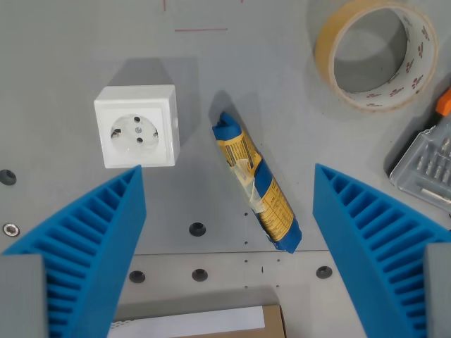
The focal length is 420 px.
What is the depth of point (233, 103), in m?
0.39
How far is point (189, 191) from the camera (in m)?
0.43
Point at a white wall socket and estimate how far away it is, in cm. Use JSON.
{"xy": [137, 127], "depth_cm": 37.0}
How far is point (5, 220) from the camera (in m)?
0.44
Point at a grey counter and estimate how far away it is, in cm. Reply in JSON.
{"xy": [63, 63], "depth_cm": 37.5}
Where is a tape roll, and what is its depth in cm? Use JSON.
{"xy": [377, 53], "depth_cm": 37.9}
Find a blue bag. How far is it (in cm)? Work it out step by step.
Location: (256, 183)
Opposite edges: (219, 117), (295, 249)
Apparent span = √((295 − 219)² + (249 − 117)²) = 152 px
Real span ≈ 15.3 cm
Depth = focal length × real span ÷ apparent span = 420 × 15.3 ÷ 152 = 42.3 cm
